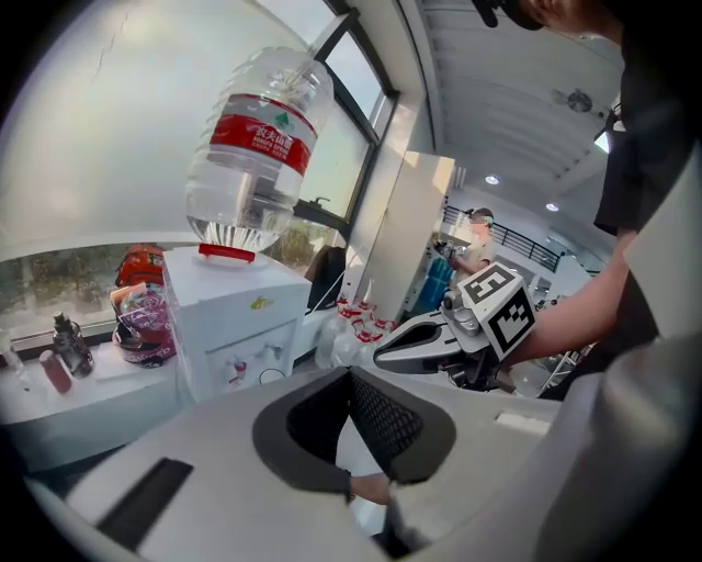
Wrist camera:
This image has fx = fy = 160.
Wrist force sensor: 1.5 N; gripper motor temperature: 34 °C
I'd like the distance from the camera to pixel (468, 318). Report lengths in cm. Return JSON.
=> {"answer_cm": 15.9}
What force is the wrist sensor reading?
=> The wrist force sensor reads 1.5 N.
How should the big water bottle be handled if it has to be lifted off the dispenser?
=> Lift it slowly with a firm grip and turn it upright quickly so the water doesn't spill.
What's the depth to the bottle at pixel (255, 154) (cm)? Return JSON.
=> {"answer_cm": 20.9}
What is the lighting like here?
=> Bright, with daylight from the windows
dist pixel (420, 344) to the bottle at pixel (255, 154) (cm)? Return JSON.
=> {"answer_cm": 37.2}
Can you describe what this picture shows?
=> A fisheye view past a gripper shows a white water dispenser with a large water bottle on top beside a window, with another hand-held gripper and people to the right.
